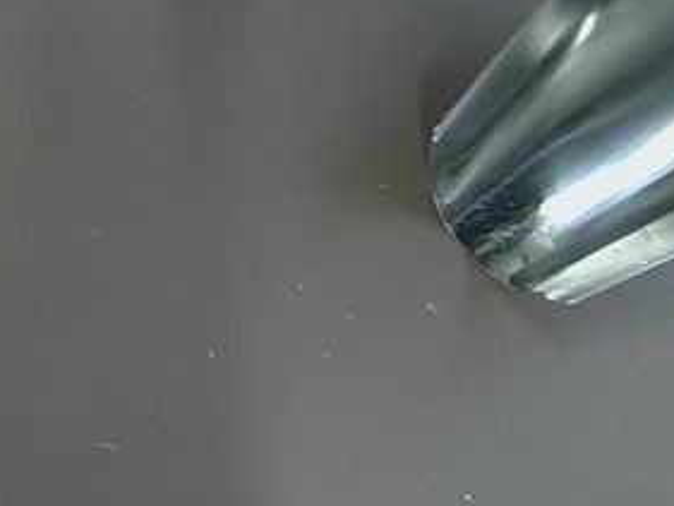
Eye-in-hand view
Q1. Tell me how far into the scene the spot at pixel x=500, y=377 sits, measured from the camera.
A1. 14.7 in

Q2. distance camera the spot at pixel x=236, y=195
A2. 14.6 in

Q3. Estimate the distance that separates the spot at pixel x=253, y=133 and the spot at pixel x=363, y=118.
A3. 1.5 in

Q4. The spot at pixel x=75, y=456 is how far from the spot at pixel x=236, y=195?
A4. 4.1 in

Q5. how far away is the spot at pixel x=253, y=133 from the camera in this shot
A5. 14.7 in

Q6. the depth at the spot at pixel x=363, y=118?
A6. 14.7 in

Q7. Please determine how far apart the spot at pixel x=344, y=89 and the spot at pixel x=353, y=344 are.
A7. 3.4 in

